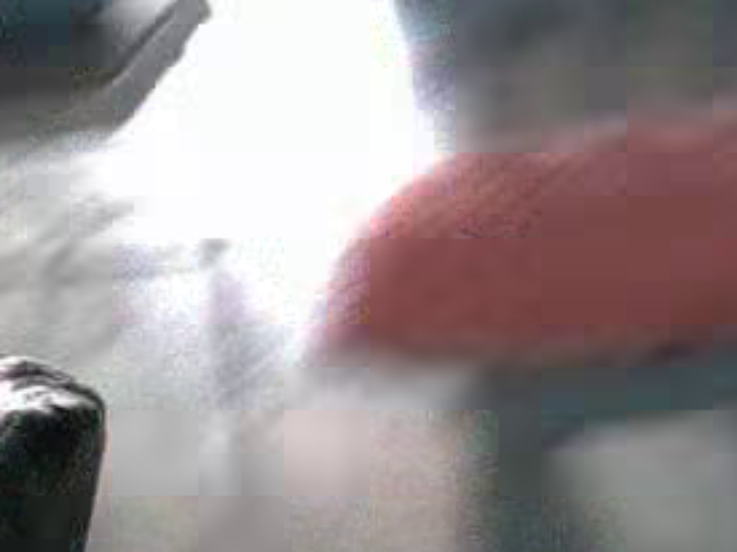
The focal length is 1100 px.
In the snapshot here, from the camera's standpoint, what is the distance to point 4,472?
0.257 ft

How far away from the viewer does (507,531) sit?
0.877 m

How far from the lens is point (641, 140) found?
81.9cm

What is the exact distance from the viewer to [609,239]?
0.774 m

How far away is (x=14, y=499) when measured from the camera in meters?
0.078

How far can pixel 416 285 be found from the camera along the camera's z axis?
774 mm

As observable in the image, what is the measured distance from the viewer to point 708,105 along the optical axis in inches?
33.08

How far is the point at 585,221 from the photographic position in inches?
30.87

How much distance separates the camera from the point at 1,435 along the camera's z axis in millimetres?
82
